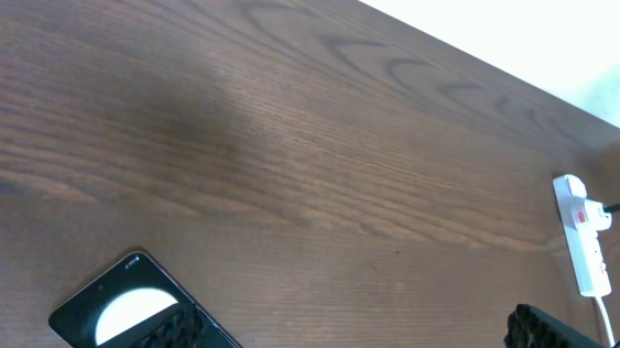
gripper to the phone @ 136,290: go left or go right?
left

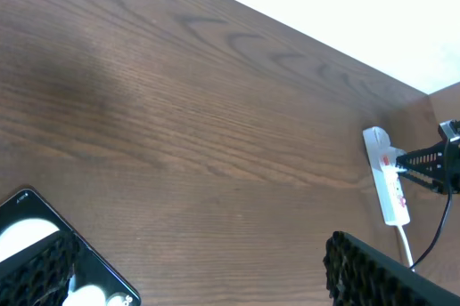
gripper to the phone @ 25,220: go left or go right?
left

